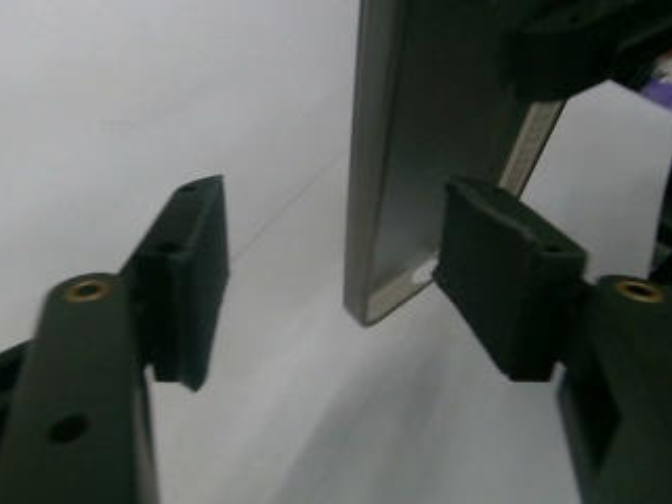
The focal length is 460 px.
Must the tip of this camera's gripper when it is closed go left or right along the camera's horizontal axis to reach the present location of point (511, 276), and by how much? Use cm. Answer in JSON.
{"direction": "right", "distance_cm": 3.6}

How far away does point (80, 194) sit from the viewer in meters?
0.225

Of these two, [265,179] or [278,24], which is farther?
[278,24]

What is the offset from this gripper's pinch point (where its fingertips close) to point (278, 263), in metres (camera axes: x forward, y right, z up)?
(0.126, -0.028, -0.011)

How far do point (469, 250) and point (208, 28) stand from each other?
0.304 meters

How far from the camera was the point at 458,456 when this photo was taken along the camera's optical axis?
0.204m

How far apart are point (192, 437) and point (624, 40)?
192 mm

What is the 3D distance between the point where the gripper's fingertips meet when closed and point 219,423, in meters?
0.116

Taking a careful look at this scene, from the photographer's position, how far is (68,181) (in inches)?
8.94

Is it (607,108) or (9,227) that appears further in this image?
(607,108)

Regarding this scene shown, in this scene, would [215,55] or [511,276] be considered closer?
[511,276]

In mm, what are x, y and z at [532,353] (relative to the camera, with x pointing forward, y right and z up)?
(91, 38, -20)

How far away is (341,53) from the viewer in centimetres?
35.3

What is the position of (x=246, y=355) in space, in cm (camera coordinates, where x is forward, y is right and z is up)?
(20.3, -4.0, -4.7)

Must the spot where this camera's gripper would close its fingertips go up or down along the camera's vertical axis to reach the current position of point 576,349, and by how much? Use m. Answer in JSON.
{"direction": "down", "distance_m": 0.022}

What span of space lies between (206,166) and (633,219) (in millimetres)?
292

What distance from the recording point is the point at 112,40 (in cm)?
29.6

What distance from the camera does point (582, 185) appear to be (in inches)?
13.26

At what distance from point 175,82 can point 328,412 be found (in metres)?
0.225

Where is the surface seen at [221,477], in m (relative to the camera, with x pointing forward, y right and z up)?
(0.173, -0.044, -0.087)

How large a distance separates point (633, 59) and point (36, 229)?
0.239m

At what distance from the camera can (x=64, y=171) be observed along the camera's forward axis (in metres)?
0.230

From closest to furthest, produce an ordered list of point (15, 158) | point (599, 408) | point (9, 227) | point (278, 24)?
point (599, 408) < point (9, 227) < point (15, 158) < point (278, 24)

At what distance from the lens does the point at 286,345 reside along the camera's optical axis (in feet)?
0.690

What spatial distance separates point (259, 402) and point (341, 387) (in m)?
0.038

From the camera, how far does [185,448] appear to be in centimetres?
17.5

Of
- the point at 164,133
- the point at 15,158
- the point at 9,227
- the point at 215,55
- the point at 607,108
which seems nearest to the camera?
the point at 9,227
